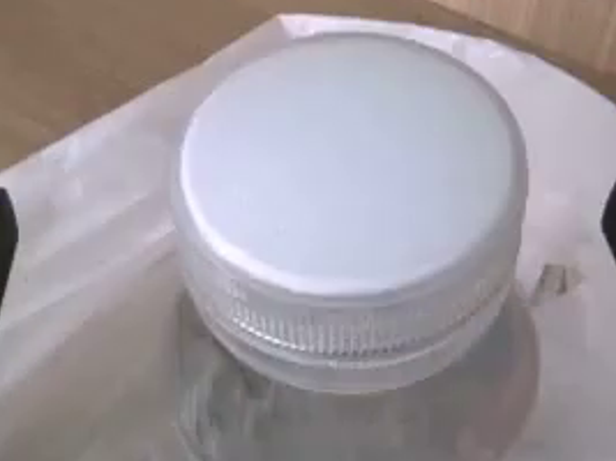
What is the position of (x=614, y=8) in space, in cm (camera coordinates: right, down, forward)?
(12.5, -9.1, 32.0)

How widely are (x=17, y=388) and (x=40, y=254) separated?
0.153ft

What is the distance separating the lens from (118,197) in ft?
0.747

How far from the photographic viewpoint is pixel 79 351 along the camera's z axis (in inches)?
9.42

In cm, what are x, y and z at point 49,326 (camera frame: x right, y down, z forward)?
(-8.1, 3.0, 22.8)

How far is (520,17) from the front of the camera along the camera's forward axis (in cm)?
35.1

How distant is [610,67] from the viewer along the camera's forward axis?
13.33 inches

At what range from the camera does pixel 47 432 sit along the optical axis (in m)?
0.242

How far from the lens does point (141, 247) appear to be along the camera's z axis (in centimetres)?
23.4

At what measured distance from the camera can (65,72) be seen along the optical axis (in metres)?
0.376

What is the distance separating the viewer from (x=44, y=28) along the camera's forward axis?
1.311 feet

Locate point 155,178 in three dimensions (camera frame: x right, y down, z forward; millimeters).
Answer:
(-48, -16, 231)

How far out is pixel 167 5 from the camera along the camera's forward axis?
40.5 centimetres
